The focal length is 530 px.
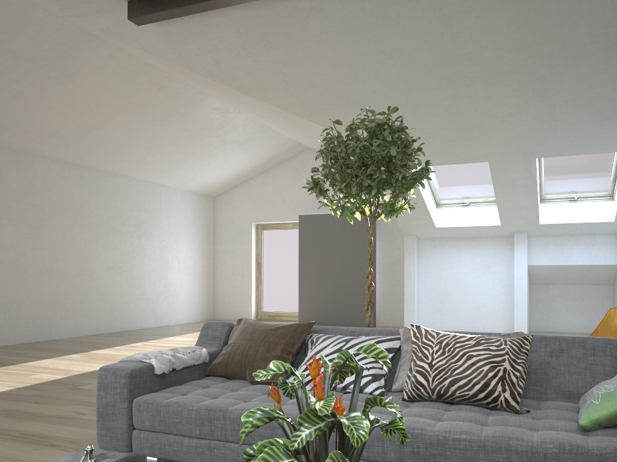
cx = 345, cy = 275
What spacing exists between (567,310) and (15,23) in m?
8.86

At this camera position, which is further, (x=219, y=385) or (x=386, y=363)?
(x=219, y=385)

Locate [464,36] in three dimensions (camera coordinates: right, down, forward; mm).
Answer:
(1139, -2290, 5132)

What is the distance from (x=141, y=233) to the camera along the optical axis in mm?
9947

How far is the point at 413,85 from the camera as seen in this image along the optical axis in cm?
586

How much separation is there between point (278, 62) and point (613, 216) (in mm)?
5429

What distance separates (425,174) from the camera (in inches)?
123

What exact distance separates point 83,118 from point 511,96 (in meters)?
5.71

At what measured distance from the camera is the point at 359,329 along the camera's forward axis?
2949mm

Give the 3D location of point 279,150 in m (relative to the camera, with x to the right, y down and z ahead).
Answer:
(-1.34, -2.53, 10.81)

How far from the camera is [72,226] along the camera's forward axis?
27.9ft

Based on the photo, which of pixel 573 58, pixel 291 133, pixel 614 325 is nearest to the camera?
pixel 614 325

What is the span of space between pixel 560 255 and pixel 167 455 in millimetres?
7660

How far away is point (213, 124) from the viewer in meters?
8.87

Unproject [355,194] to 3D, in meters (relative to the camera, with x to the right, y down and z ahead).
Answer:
(0.06, -0.49, 3.23)

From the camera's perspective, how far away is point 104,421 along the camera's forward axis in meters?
2.51

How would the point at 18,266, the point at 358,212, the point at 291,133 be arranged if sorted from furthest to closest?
1. the point at 291,133
2. the point at 18,266
3. the point at 358,212

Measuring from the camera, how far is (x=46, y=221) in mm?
8073

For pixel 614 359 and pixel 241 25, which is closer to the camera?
pixel 614 359

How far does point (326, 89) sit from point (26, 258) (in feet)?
16.7

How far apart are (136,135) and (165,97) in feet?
3.45

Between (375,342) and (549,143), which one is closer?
(375,342)

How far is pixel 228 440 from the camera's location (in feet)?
7.47
